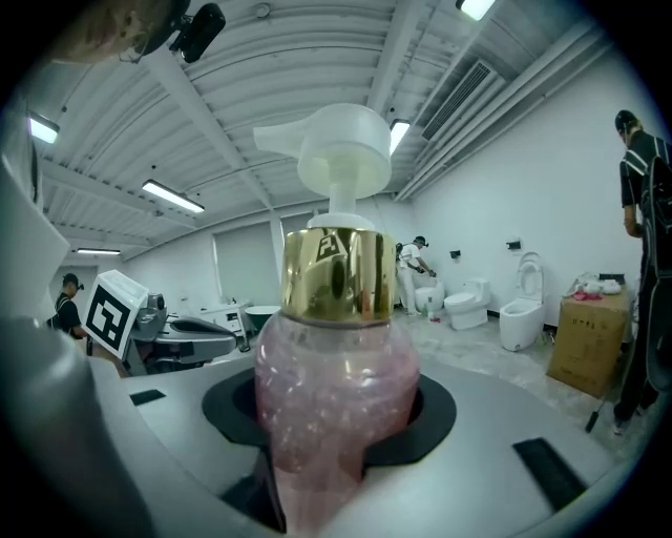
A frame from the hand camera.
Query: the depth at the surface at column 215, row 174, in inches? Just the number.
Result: 69.4
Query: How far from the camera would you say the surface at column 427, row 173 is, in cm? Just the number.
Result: 220.1
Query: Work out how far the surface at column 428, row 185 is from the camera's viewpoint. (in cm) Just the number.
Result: 263.9
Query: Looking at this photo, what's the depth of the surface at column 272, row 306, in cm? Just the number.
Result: 315.7
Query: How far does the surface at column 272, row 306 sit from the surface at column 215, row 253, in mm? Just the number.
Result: 1821
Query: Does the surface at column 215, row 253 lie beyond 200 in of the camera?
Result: Nope
